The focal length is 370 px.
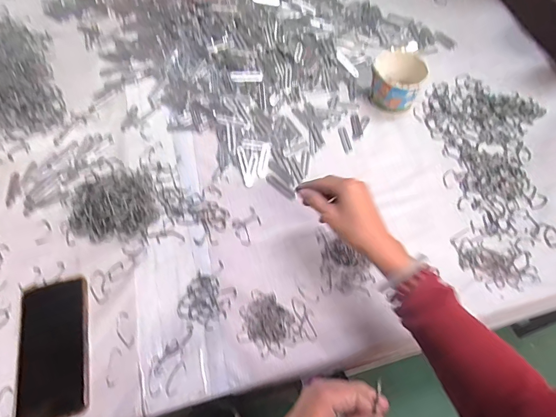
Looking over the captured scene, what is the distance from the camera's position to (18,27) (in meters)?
0.783

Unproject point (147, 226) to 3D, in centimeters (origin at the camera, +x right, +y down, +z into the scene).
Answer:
(-19.0, 2.7, 55.3)

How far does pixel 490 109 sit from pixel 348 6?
390 millimetres

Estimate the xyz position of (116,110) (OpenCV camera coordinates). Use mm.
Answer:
(-286, -174, 673)

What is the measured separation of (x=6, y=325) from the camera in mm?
490

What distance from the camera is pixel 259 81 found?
68.6 cm

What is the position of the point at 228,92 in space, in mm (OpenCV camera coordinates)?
(-90, -211, 680)

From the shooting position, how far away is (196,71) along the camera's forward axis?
70.9cm

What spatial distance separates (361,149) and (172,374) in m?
0.446

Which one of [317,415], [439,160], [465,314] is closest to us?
[317,415]

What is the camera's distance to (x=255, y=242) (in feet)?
1.791

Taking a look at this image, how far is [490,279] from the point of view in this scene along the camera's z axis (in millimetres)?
521

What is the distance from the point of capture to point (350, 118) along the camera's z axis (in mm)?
665

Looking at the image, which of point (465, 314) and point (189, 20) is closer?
point (465, 314)

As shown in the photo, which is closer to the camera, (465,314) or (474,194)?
(465,314)

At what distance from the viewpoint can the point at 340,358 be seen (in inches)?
18.51

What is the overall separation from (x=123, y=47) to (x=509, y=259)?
79.3 centimetres

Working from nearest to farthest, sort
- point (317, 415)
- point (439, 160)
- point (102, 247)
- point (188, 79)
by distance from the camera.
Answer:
point (317, 415), point (102, 247), point (439, 160), point (188, 79)

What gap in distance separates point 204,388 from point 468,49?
81.0 cm

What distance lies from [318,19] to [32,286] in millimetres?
693

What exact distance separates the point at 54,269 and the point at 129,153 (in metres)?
0.212

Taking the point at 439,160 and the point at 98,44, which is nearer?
the point at 439,160

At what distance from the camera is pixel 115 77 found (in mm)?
713
